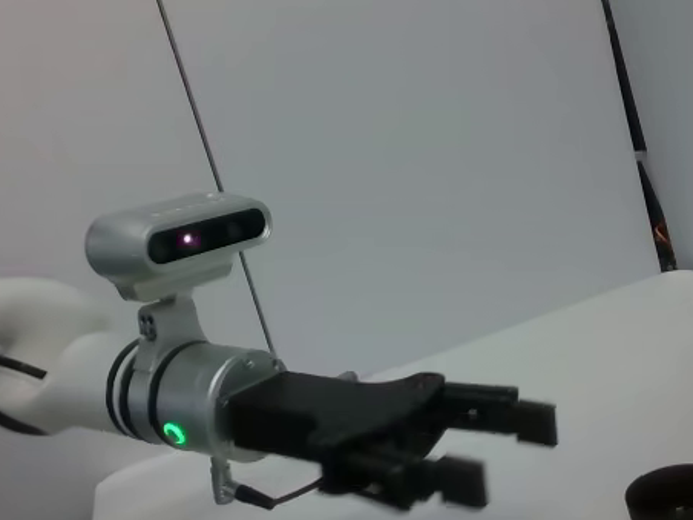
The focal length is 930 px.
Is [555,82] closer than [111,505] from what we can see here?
No

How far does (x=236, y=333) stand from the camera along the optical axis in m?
0.833

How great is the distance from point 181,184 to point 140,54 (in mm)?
112

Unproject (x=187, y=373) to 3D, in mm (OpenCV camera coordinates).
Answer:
(-82, 59, 486)

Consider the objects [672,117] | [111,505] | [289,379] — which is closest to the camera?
[289,379]

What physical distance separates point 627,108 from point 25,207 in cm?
56.8

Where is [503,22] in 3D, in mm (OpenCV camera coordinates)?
(147, -222, 865)

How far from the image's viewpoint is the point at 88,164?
30.66 inches

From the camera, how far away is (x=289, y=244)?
825 millimetres

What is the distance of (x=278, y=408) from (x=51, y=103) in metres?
0.419

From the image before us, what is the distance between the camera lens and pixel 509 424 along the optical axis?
0.470 metres

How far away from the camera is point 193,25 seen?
783 mm

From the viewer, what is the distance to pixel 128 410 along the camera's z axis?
50.1 cm

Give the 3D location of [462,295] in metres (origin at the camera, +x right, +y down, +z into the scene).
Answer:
(0.110, 0.034, 0.877)

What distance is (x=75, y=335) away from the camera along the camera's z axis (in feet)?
1.804

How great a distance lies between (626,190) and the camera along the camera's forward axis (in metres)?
0.921

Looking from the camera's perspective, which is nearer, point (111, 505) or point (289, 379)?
point (289, 379)

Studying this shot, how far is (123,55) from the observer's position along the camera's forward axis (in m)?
0.773

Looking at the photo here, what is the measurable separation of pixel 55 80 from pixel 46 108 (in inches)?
0.92

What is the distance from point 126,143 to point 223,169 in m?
0.082

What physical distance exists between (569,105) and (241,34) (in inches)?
12.74

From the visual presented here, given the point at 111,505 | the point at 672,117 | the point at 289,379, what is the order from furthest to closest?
1. the point at 672,117
2. the point at 111,505
3. the point at 289,379

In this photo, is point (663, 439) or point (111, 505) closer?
point (663, 439)
